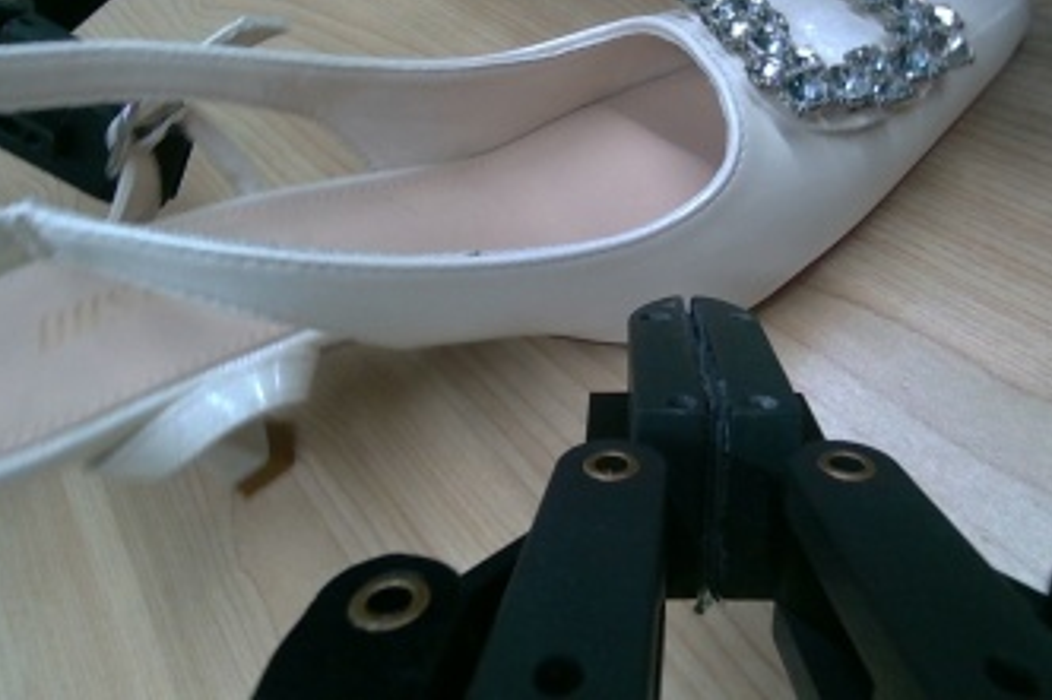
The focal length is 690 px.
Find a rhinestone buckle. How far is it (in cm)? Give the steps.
Position in the image: (882, 74)
Opposite edges: (725, 41), (947, 7)
Size in the image = √((947 - 725)² + (41 - 7)²) = 225 px
Real size ≈ 4.3 cm
Depth = focal length × real size / size in the image = 690 × 4.3 / 225 = 13.2 cm
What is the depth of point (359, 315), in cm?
12.4
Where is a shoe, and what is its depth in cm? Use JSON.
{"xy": [622, 166], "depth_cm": 16.7}
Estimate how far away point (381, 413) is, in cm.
17.2
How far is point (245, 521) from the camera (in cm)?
17.1
